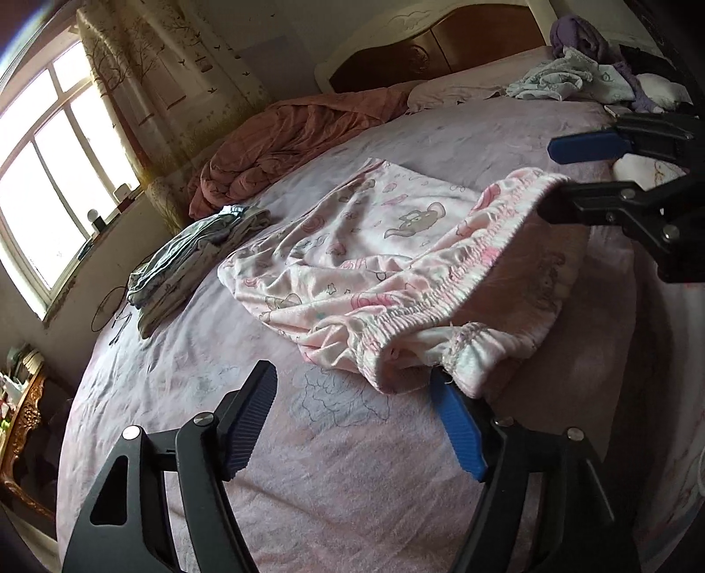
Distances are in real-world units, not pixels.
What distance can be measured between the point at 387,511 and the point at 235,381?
0.16 meters

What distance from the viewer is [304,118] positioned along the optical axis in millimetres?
942

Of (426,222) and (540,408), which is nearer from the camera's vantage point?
(540,408)

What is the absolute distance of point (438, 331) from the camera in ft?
0.32

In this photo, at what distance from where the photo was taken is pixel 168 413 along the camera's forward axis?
0.672 ft

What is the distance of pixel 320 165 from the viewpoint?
696mm

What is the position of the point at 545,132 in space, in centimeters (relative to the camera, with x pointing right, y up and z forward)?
(26.3, 21.8, 24.5)

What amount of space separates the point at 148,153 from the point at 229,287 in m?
1.16

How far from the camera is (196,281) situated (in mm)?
452

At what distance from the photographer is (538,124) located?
10.77 inches

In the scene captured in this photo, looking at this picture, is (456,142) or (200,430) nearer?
(200,430)

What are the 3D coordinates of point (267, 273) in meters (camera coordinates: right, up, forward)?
(-0.090, 0.022, 0.279)

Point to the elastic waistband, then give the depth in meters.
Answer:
(440, 309), 0.102 meters

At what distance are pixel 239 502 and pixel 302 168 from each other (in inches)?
35.60

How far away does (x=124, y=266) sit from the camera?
98.3cm

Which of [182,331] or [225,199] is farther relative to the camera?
[225,199]

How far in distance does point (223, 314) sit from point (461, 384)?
0.29m

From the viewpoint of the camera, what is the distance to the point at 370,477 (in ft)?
0.33
